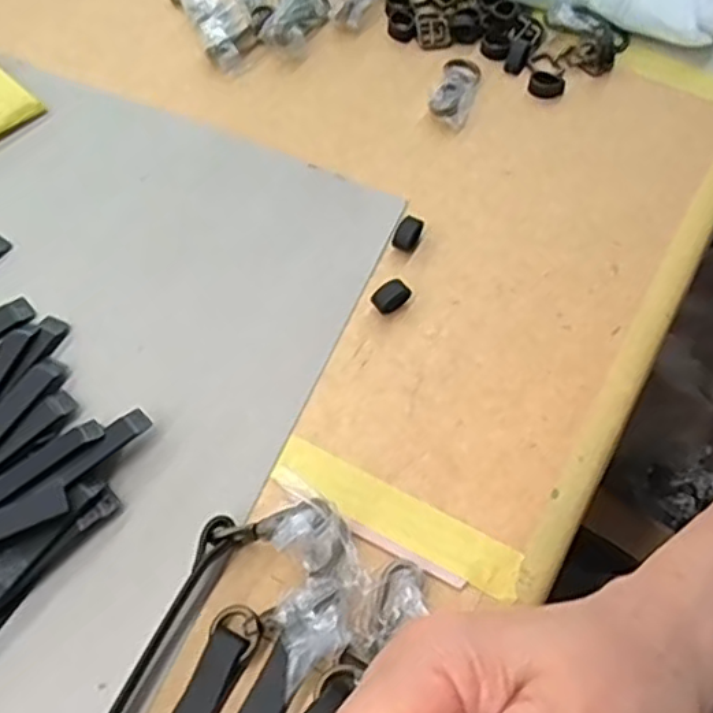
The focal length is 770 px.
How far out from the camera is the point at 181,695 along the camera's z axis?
31.6 centimetres

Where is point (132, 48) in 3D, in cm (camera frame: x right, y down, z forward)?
(-14.6, -20.0, 49.8)

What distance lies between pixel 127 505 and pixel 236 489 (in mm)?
51

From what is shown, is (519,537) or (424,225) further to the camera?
(424,225)

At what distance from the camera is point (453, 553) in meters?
0.346

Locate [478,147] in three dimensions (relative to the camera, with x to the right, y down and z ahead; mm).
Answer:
(75, -129, 473)

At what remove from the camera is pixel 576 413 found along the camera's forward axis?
15.02 inches

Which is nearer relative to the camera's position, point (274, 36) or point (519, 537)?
point (519, 537)

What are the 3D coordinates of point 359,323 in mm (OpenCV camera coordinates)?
(1, -17, 408)

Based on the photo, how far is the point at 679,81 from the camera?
19.90 inches

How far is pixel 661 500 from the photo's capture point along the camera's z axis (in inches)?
38.03

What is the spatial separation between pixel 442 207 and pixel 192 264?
146mm

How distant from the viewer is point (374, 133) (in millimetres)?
478

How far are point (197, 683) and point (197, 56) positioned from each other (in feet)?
1.237

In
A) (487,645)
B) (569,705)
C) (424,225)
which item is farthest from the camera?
(424,225)

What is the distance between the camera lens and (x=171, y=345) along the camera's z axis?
398mm

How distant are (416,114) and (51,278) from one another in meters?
0.242

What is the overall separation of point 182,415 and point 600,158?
293 mm

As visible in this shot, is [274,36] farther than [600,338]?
Yes

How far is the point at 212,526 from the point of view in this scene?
1.093ft

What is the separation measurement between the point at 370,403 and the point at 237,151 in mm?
183

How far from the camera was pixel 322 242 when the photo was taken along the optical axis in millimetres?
430

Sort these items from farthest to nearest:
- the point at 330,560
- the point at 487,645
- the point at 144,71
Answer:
the point at 144,71
the point at 330,560
the point at 487,645
